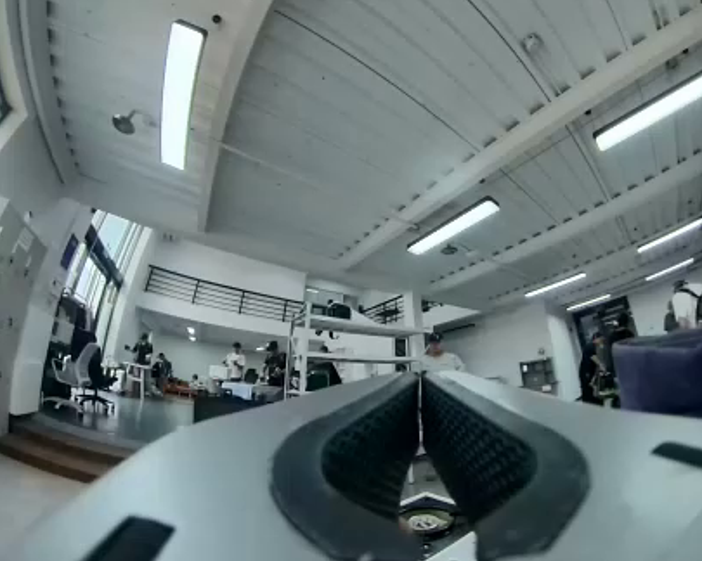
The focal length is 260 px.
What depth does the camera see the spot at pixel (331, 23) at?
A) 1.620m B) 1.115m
B)
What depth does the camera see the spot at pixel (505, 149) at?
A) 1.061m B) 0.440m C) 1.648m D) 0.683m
C)
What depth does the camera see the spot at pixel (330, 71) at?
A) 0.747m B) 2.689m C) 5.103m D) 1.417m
D)
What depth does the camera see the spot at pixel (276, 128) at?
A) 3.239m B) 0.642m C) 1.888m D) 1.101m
C)
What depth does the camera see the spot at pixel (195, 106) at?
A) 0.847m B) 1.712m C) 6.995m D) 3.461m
B)
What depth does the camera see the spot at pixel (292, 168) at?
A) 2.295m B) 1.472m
A)
